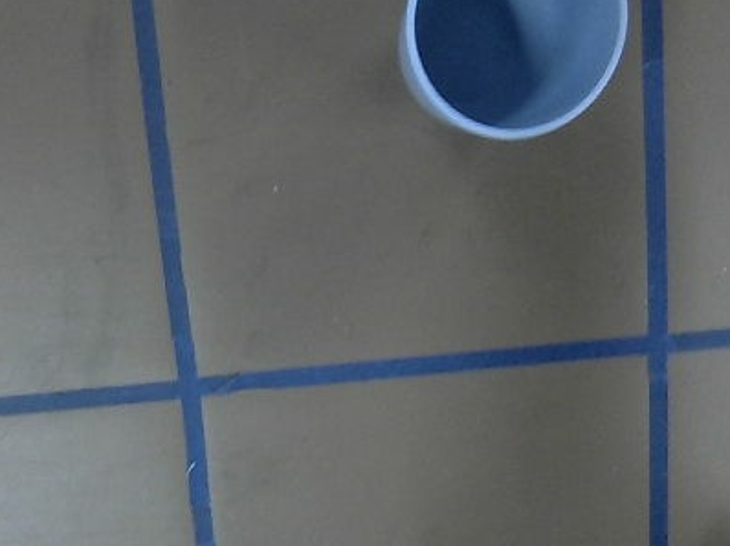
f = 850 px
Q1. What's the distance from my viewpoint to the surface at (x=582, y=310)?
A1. 43.3 cm.

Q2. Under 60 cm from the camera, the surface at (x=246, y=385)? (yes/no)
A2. Yes.

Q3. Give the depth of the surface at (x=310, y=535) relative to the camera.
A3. 44.0 cm.

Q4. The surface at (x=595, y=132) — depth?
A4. 42.1 cm.

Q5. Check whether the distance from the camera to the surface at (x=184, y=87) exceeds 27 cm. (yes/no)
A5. Yes.

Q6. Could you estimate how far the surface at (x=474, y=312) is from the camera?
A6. 42.9 cm.

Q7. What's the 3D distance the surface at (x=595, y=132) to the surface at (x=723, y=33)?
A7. 7.4 cm.

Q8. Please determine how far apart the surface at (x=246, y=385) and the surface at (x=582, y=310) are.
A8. 17.2 cm.

